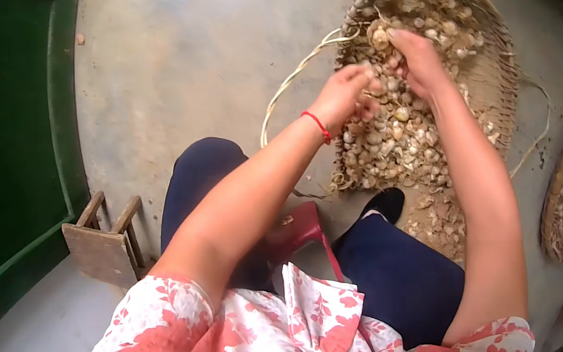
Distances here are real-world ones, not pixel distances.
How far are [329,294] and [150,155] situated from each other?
555mm

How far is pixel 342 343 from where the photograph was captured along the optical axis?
0.675 ft

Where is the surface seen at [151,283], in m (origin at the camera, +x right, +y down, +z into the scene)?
(-0.120, 0.100, 0.216)

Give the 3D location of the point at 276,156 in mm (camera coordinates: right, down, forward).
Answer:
(-6, -24, 333)

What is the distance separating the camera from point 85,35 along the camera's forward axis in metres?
0.540

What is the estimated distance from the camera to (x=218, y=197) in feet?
1.015

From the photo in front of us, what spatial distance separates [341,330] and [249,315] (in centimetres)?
8.7

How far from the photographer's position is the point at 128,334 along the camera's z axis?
158 millimetres

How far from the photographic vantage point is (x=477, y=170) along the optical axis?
280 millimetres

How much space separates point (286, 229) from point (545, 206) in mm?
767

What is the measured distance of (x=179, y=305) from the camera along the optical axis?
0.662 feet

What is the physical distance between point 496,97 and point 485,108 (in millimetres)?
37

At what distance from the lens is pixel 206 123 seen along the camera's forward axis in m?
0.608

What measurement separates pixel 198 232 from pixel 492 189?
34.5 centimetres

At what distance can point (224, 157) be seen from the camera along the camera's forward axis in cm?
38.8

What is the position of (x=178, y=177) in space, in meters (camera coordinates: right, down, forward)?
(-0.150, 0.005, 0.380)

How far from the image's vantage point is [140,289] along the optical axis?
21.1cm
